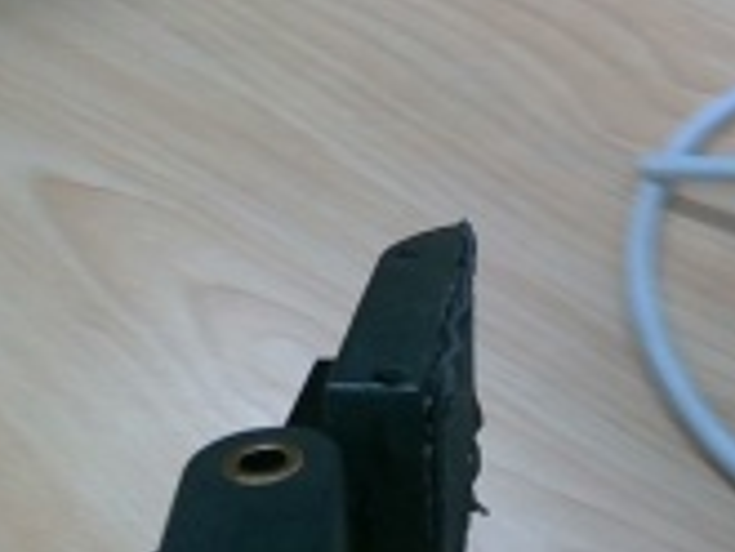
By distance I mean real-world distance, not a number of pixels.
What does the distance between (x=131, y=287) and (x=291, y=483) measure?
0.523 ft

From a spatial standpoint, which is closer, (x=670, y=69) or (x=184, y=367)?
(x=184, y=367)

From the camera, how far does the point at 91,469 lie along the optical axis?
19.5 cm

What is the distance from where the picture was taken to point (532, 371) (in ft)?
0.62

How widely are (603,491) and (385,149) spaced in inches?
3.99

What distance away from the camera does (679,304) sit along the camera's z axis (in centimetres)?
19.3

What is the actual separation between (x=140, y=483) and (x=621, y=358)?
94mm

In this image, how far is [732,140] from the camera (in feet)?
0.71

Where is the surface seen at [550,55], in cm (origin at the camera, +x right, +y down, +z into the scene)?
(4.8, -5.8, 24.7)

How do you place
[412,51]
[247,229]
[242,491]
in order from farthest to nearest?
[412,51]
[247,229]
[242,491]

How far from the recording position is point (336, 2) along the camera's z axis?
0.902 feet

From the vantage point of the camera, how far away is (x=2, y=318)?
0.22m

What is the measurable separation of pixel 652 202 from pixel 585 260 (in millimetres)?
20

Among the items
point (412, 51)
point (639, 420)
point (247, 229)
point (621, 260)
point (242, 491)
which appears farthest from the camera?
point (412, 51)

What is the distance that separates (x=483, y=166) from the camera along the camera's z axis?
0.743ft

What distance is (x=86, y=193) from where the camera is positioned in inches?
9.54

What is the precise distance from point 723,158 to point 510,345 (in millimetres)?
62

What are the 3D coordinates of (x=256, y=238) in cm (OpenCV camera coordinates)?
(-2.4, -0.9, 22.5)

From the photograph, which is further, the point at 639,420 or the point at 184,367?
the point at 184,367

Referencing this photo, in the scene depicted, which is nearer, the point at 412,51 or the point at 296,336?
the point at 296,336

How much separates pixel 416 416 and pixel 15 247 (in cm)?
18.2

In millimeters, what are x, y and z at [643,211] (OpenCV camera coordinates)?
(61, -14, 205)

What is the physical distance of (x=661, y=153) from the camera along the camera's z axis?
0.21 metres
